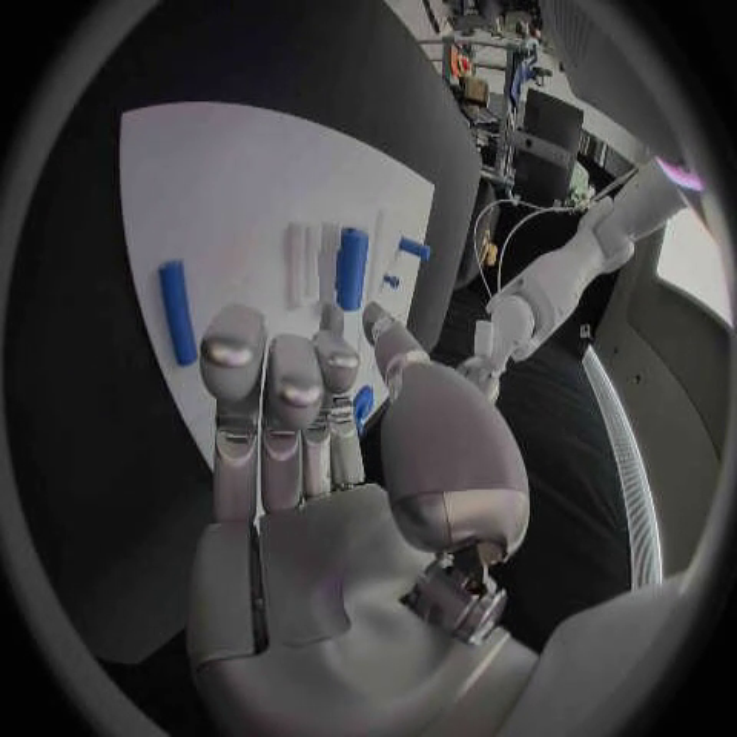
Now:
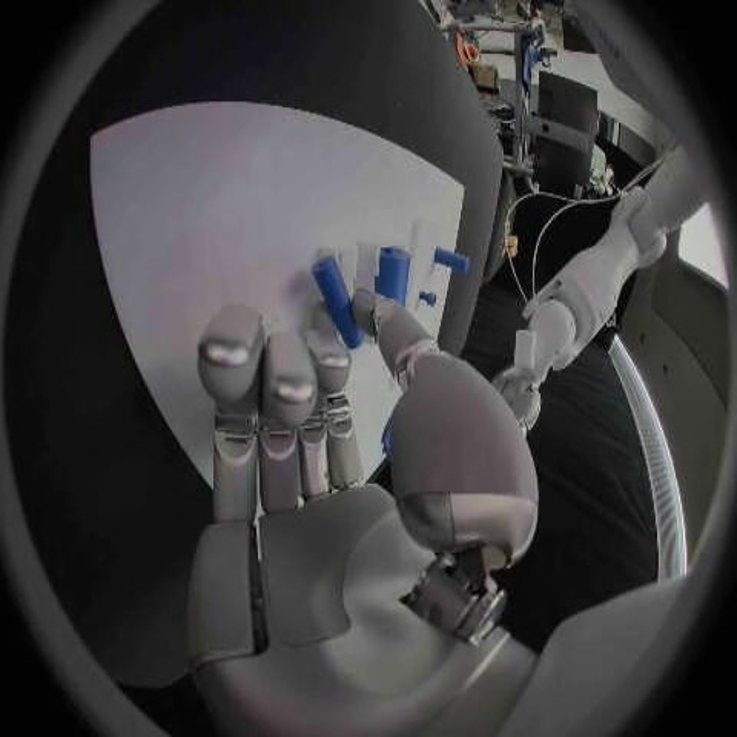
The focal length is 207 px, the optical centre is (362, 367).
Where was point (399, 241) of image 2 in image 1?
[362, 225]
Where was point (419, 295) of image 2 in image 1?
[384, 277]
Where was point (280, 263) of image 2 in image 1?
[259, 232]
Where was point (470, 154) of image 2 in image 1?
[443, 157]
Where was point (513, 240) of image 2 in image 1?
[491, 248]
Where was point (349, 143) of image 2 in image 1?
[323, 140]
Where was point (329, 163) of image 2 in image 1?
[305, 155]
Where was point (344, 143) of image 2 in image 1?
[319, 140]
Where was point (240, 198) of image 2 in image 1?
[232, 177]
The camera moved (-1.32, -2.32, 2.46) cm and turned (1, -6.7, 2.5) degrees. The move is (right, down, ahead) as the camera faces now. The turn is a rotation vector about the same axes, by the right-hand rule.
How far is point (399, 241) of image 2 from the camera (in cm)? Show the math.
Same point in image 1: (362, 225)
Lens distortion: too large to triangulate
Depth ≈ 17.7 cm
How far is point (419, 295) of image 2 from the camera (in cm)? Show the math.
Same point in image 1: (384, 277)
Lens distortion: too large to triangulate
Depth ≈ 23.6 cm
